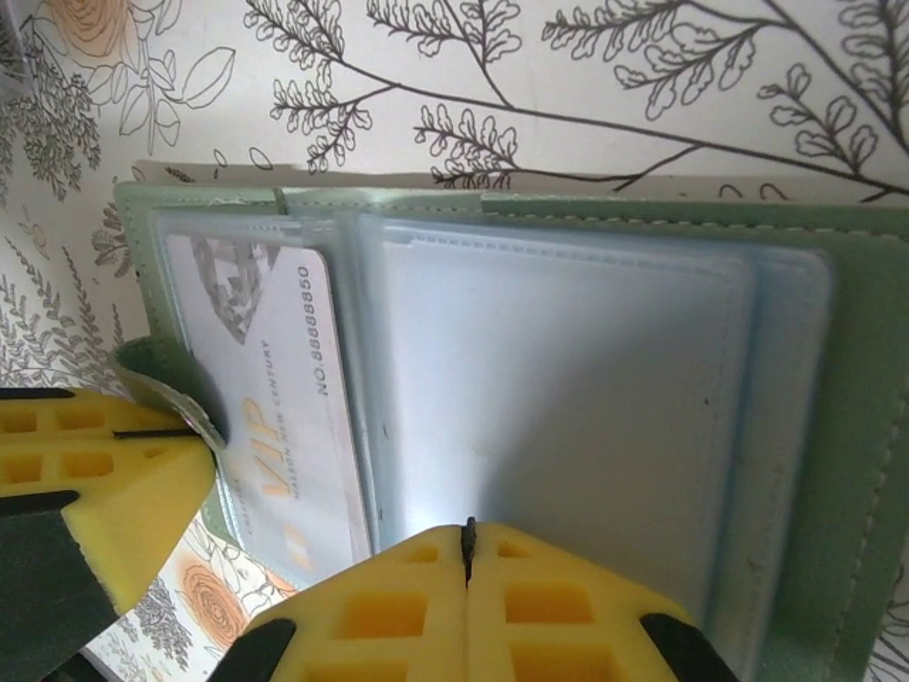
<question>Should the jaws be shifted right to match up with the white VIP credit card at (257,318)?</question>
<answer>nope</answer>
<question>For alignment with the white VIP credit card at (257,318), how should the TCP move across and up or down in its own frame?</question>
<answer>left 42 mm, up 28 mm</answer>
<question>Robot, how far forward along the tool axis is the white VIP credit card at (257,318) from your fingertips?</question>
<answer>around 35 mm</answer>
